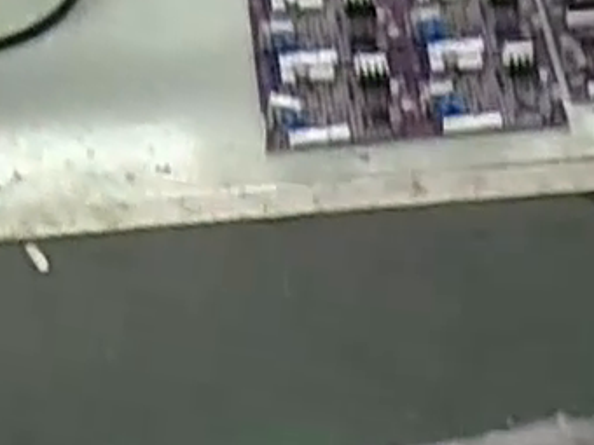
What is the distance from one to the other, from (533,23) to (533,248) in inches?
7.55

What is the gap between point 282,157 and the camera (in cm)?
73.8

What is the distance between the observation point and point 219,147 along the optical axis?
0.74 m

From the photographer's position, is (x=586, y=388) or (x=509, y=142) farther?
(x=509, y=142)

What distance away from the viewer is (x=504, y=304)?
0.65 metres

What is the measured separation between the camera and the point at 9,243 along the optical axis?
0.70 metres

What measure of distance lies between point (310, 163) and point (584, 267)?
178 mm

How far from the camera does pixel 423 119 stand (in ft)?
2.46

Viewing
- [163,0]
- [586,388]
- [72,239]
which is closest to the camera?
[586,388]

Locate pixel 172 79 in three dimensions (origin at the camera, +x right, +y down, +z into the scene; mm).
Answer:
(-77, -89, 777)

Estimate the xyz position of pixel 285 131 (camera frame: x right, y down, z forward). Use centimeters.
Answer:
(-0.6, -5.5, 74.5)

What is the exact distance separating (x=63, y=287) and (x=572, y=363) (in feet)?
0.92

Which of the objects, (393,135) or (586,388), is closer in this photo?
(586,388)

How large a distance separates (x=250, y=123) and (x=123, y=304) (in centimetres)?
14.7

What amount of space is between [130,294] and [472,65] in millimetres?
263

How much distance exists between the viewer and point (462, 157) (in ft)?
2.41

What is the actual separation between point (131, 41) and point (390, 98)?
17.1cm

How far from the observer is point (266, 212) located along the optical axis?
2.345ft

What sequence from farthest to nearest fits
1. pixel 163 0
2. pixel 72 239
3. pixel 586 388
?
pixel 163 0 > pixel 72 239 > pixel 586 388

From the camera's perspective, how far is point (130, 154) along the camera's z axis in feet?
2.44

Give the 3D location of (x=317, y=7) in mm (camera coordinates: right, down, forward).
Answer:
(14, -139, 803)

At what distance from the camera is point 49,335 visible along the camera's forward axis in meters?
0.68

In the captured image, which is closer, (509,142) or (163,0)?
(509,142)
